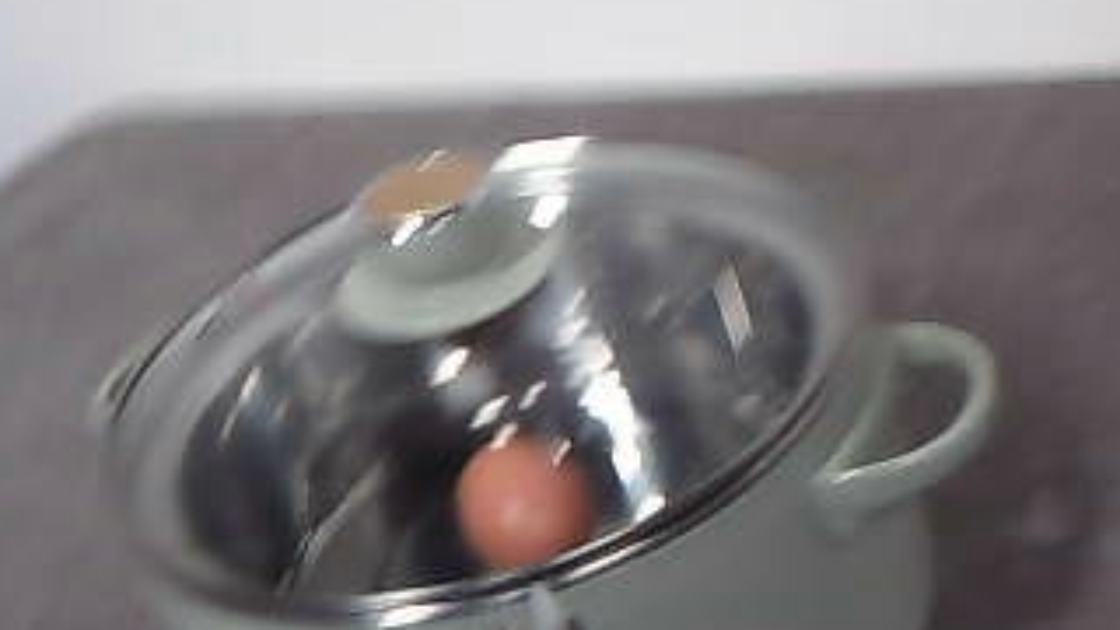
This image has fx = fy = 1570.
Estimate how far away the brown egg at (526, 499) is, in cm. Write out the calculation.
Actual size ≈ 4.1 cm
Endpoints: (460, 519), (581, 483)
Apparent size = √((581 − 460)² + (519 − 483)²) = 126 px
Distance = focal length × actual size / apparent size = 1570 × 4.1 / 126 = 51.1 cm
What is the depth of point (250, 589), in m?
0.42
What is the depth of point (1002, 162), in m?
0.75
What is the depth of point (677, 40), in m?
0.91
